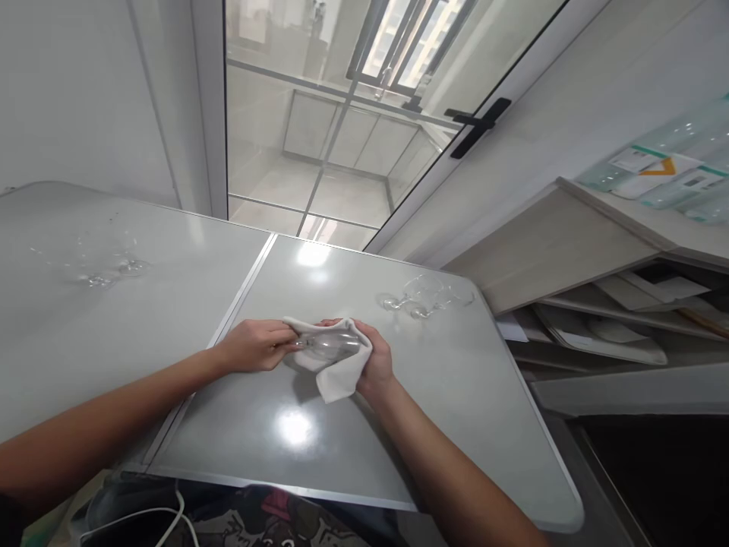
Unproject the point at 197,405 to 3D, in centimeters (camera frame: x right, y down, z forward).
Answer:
(-22.9, 24.4, 28.0)

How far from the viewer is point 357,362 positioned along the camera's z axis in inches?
12.74

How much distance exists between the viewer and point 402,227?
3.364ft

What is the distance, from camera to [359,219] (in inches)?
82.29

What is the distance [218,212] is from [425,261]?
879 millimetres

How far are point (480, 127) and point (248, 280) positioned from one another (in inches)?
32.13

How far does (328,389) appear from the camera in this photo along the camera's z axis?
0.992 ft

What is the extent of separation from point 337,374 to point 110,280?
0.460 meters

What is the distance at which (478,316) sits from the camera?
640 mm

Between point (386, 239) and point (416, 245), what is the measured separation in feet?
0.600

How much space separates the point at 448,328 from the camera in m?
0.584

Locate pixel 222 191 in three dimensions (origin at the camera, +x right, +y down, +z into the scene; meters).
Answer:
(-0.565, -0.441, 0.843)

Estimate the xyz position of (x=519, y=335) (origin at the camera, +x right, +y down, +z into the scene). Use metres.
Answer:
(0.479, 0.264, 0.908)

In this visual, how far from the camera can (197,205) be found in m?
0.823

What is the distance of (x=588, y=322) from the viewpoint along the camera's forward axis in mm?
1060

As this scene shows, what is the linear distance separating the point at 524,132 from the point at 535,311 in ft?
2.365

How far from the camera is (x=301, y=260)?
333.1cm
